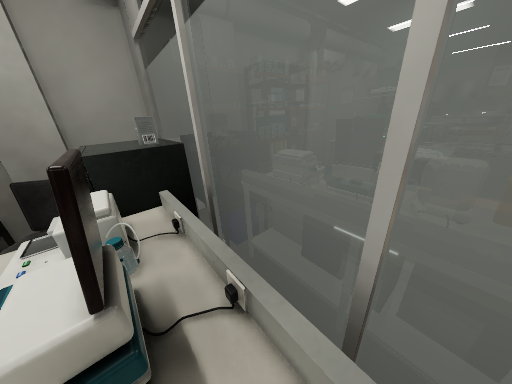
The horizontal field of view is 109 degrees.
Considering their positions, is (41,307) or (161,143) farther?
(161,143)

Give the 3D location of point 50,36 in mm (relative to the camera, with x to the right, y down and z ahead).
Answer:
(-1708, -1292, 1515)

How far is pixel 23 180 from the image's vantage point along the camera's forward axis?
1.55 m

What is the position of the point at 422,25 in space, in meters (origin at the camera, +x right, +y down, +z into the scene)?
(0.278, -0.278, 0.305)

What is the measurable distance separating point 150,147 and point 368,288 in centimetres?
122.1

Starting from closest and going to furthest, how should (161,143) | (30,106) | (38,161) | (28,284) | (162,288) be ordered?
(28,284) → (162,288) → (161,143) → (30,106) → (38,161)

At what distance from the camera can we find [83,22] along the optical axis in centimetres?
160.5

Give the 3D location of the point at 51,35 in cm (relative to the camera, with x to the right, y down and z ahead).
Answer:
(-170.2, -130.2, 151.6)

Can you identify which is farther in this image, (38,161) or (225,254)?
(38,161)

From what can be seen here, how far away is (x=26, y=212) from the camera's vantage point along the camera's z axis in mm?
1502

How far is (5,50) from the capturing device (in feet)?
4.38

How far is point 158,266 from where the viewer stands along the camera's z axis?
2.204ft

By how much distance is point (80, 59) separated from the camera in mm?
1651

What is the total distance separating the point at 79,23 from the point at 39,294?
236.8cm

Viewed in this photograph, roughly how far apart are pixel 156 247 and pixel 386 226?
824mm

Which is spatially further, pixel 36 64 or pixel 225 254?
pixel 36 64

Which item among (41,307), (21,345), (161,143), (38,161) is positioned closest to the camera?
(21,345)

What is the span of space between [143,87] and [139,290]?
202.6cm

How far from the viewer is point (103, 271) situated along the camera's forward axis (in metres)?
0.39

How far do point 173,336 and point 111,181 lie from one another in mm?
907

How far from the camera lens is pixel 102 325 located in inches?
12.02

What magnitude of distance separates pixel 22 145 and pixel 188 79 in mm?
1625

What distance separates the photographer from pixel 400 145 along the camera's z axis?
373 mm
